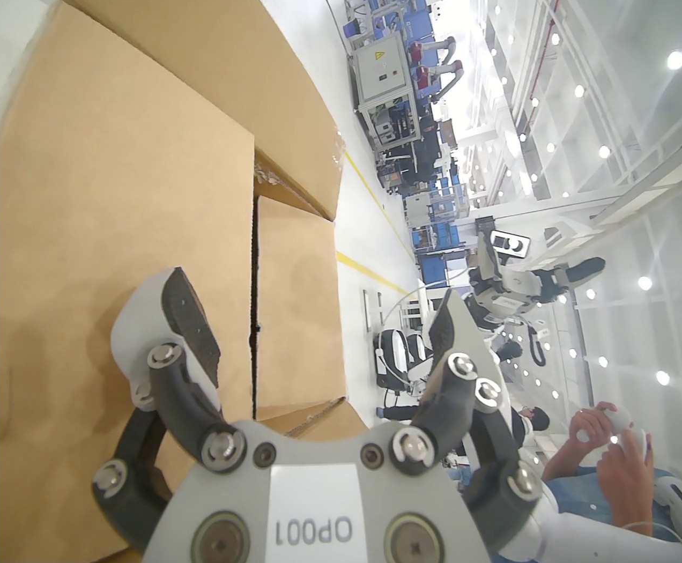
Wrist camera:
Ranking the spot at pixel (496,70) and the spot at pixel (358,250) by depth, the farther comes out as the spot at pixel (496,70).
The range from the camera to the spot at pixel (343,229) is 9 feet.
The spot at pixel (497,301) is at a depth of 1 foot.
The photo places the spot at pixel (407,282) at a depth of 19 feet.
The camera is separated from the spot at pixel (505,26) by 17 feet.
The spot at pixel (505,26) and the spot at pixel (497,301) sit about 26 feet from each other.
